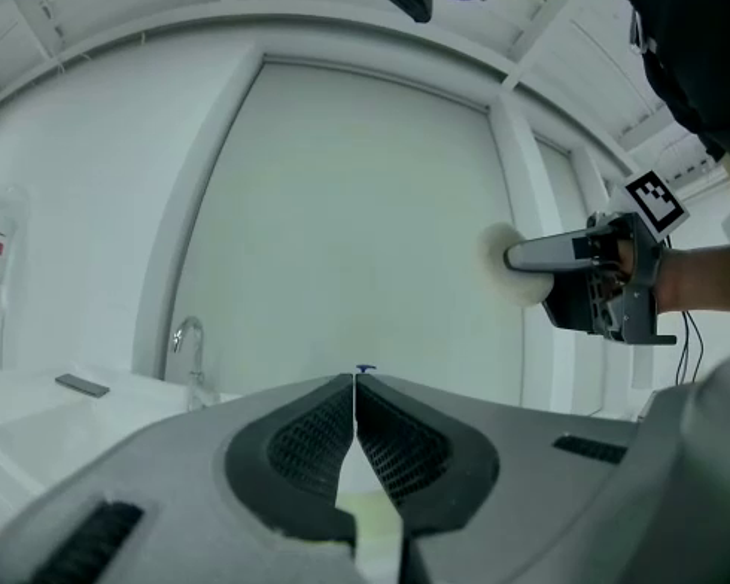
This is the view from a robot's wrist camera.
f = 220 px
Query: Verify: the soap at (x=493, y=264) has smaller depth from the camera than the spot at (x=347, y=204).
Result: Yes
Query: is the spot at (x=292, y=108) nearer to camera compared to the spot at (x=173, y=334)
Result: No
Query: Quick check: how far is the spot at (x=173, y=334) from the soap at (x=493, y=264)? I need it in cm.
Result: 95.1 cm
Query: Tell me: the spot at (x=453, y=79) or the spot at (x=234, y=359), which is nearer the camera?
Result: The spot at (x=234, y=359)
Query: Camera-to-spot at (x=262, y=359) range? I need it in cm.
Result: 72.2 cm
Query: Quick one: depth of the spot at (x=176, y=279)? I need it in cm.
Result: 68.0 cm
